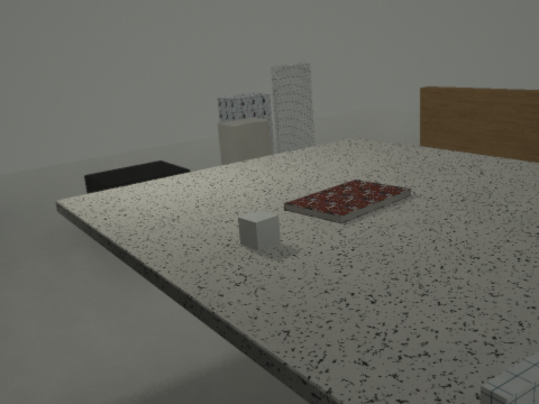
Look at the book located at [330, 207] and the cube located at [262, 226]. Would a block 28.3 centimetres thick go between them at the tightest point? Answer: no
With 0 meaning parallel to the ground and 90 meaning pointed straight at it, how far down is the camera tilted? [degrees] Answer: around 16°
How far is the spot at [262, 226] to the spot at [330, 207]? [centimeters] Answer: around 20.8 centimetres
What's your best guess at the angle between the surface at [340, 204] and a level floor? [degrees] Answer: around 0°
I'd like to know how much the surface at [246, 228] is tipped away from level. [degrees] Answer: around 90°
